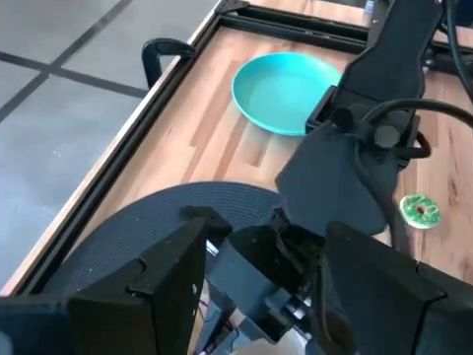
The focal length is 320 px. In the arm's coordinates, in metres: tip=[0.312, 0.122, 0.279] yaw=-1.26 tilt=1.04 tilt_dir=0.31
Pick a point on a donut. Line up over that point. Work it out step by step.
Donut: at (418, 207)
Going straight down, the gripper lands: below the picture
Error right in the picture ≈ 0.221 m
Error up in the picture ≈ 0.191 m
Picture right, in the arm's axes = (cos(yaw), sin(yaw)) = (cos(-1.26), sin(-1.26)) = (0.306, -0.952)
Picture up, in the arm's axes = (-sin(yaw), cos(yaw)) = (0.952, 0.306)
Move = error right × picture right + error up × picture up = 0.221 × (0.306, -0.952) + 0.191 × (0.952, 0.306) = (0.249, -0.152) m
Goal = tip + move = (0.312, 0.122) + (0.249, -0.152) = (0.561, -0.030) m
Distance to move = √(0.249² + (-0.152)²) = 0.292 m
Lined up to begin with (within 0.02 m)? 0.292 ≥ 0.02, so no
